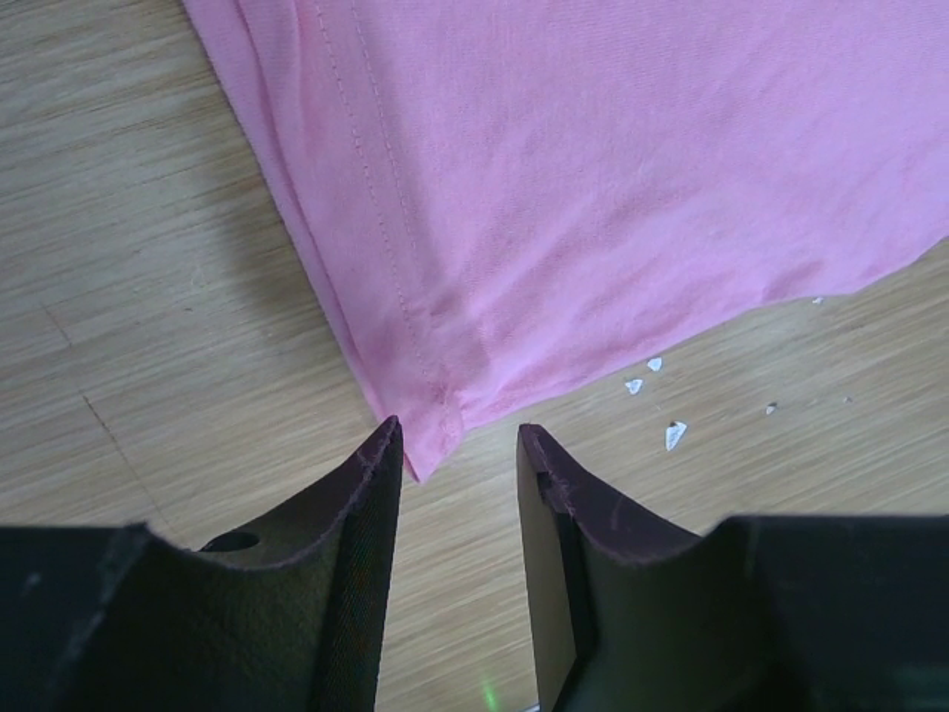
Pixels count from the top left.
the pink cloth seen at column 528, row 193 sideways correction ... right by 0.017 m
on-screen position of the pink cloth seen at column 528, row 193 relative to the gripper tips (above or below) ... above
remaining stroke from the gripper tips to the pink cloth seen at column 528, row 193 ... 0.042 m
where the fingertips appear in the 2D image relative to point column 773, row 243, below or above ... below
